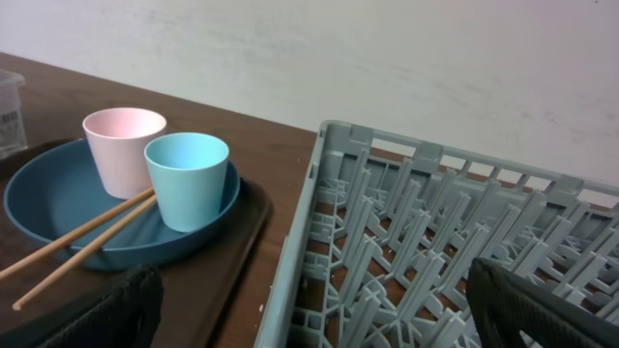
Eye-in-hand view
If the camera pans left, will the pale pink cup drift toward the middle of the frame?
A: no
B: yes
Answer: B: yes
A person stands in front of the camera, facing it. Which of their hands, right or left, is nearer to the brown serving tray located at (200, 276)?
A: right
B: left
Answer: A: right
